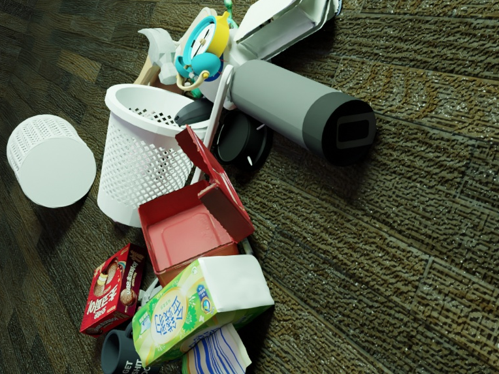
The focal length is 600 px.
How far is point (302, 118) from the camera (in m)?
0.753
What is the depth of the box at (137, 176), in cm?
123.1
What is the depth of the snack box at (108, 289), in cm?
113.6
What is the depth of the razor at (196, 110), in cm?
98.7
